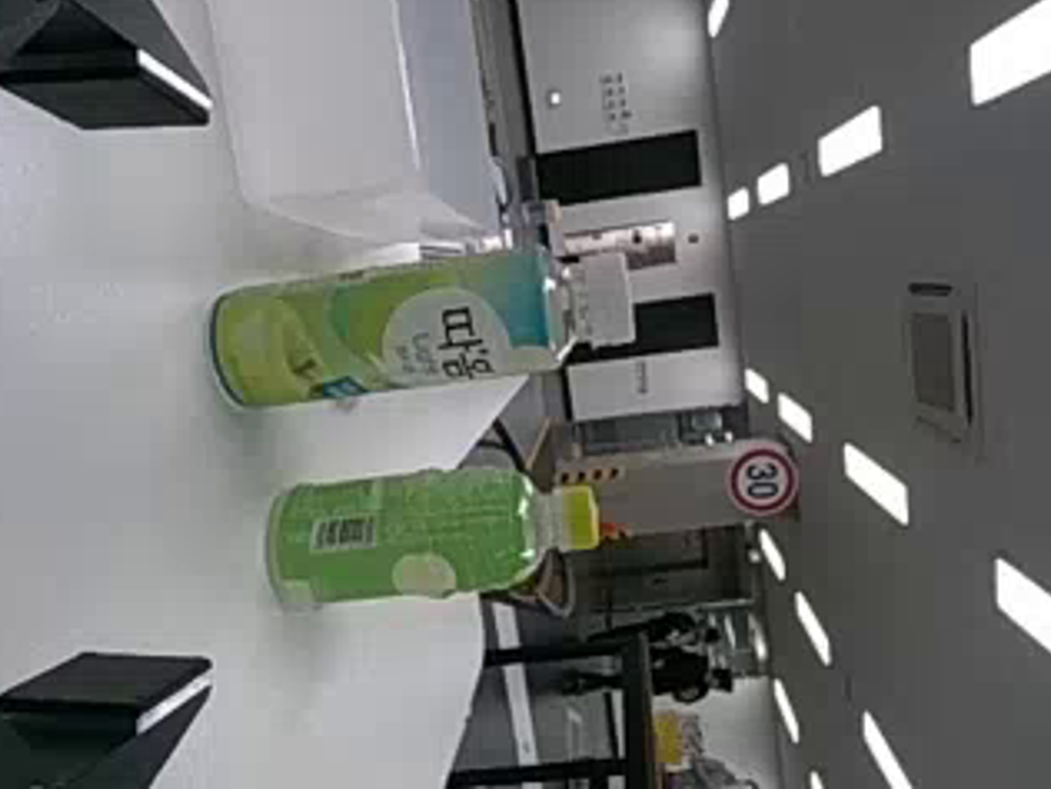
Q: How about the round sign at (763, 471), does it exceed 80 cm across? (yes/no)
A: No
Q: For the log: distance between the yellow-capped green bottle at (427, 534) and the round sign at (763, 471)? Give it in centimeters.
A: About 469 cm
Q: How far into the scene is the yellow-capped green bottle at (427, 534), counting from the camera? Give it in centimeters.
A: About 36 cm
